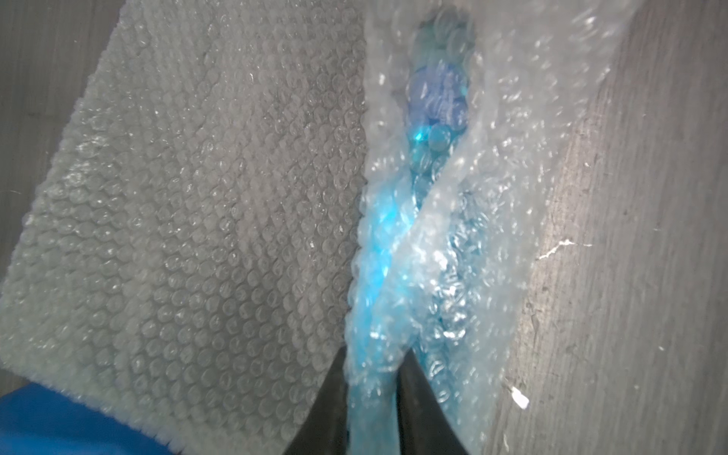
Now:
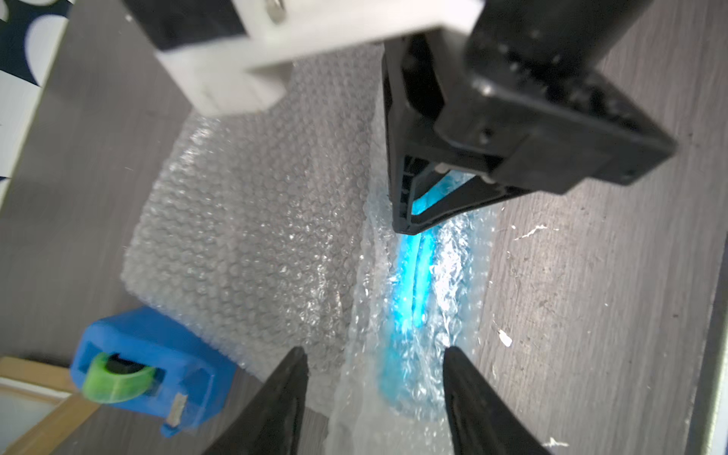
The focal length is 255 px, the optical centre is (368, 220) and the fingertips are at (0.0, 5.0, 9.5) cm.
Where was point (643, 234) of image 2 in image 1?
[715, 246]
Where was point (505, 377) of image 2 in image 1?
[522, 448]
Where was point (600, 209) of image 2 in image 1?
[651, 213]
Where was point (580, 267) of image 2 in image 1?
[623, 297]
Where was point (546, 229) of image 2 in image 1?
[573, 245]
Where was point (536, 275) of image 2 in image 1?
[560, 311]
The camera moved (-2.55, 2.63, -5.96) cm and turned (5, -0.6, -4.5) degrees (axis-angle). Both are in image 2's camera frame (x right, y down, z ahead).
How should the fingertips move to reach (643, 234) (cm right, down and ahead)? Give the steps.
Same point in image 1: (715, 246)
Lens distortion: small
Without the rotation = (715, 246) rotated by (-5, 0.6, 4.5) degrees = (725, 298)
Shift in x = 725 − 643 = 82 px
Pixels from centre = 725 − 368 = 357 px
Depth = (focal length × move right − pixels from centre × move ahead) ÷ shift = (255 × (-2.55) − 357 × (-5.96)) ÷ 82 = (-650.25 − (-2127.72)) ÷ 82 = 1477.47 ÷ 82 = 18.0 cm
Right of the camera = (x − centre x) × depth ÷ focal length = (643 − 368) × 18.0 ÷ 255 = 19.4 cm
Down from the camera = (y − centre y) × depth ÷ focal length = (234 − 220) × 18.0 ÷ 255 = 1.0 cm
From the fingertips = (right, down, depth) − fingertips = (19.4, 1.0, 18.0) − (0.0, 5.0, 9.5) = (19.4, -4.0, 8.5) cm
Would the fingertips close on that exact spot? no
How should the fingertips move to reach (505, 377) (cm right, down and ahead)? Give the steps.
Same point in image 1: (522, 448)
Lens distortion: small
Without the rotation = (522, 448) rotated by (-5, 0.6, 4.5) degrees = (519, 506)
Shift in y = 506 − 377 = 129 px
Pixels from centre = 506 − 220 = 286 px
Depth = (focal length × move down − pixels from centre × move ahead) ÷ shift = (255 × 2.63 − 286 × (-5.96)) ÷ 129 = (670.65 − (-1704.56)) ÷ 129 = 2375.21 ÷ 129 = 18.4 cm
Right of the camera ≈ 9.9 cm
Down from the camera ≈ 10.6 cm
From the fingertips = (right, down, depth) − fingertips = (9.9, 10.6, 18.4) − (0.0, 5.0, 9.5) = (9.9, 5.6, 8.9) cm
Would the fingertips close on that exact spot? no
